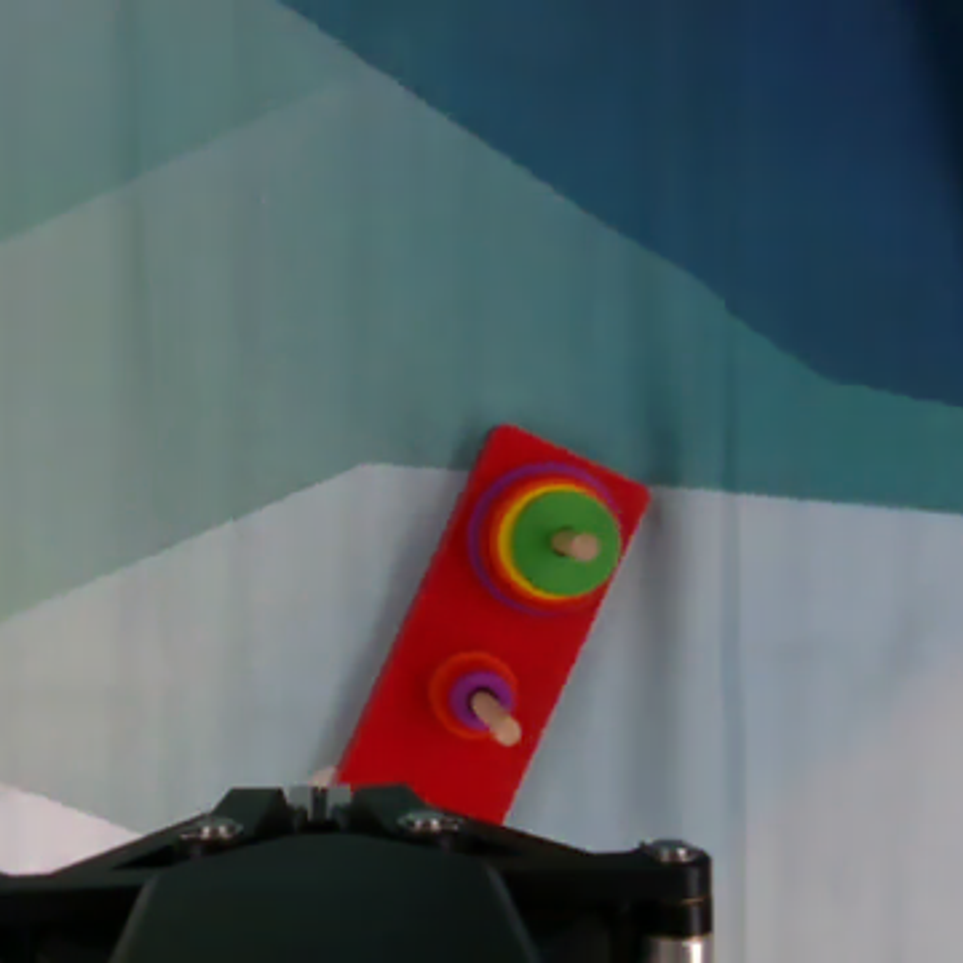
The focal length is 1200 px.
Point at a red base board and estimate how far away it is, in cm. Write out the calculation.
Position in the image: (418, 702)
Edges: (416, 599), (569, 669)
Size in pixels = sqrt((569 - 416)^2 + (669 - 599)^2) = 168 px
Actual size: about 5.8 cm
Distance from the camera = focal length * actual size / size in pixels = 1200 * 5.8 / 168 = 41.4 cm
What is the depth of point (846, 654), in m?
0.44
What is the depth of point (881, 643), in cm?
43.8
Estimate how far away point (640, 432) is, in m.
0.43
